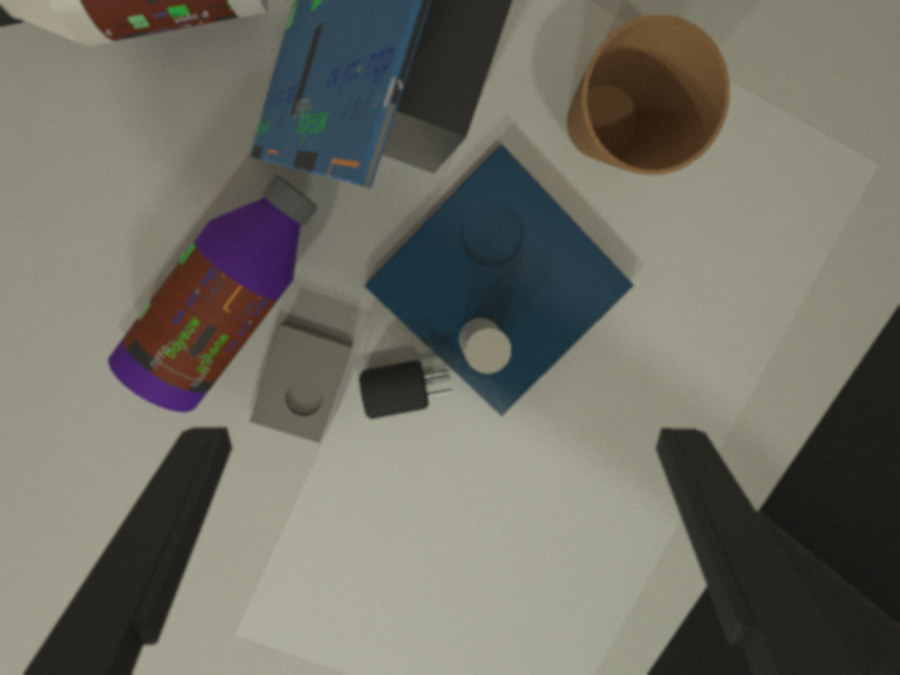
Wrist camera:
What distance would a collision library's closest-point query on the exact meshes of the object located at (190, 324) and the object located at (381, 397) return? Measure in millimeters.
67
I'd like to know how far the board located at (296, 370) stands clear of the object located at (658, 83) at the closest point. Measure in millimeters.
182
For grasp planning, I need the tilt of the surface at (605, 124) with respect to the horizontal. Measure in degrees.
0
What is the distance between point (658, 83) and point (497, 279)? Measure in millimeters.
146
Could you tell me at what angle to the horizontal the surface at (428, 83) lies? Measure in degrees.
0
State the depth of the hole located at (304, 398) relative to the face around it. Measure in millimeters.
4
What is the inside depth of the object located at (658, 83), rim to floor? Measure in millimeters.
82
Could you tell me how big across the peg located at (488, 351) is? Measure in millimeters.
27
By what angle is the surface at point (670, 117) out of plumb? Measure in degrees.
10
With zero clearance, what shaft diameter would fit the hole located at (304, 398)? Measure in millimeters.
23
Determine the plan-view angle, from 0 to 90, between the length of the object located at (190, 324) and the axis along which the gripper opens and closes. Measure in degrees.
52
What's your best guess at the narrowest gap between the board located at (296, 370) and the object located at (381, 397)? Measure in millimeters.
10
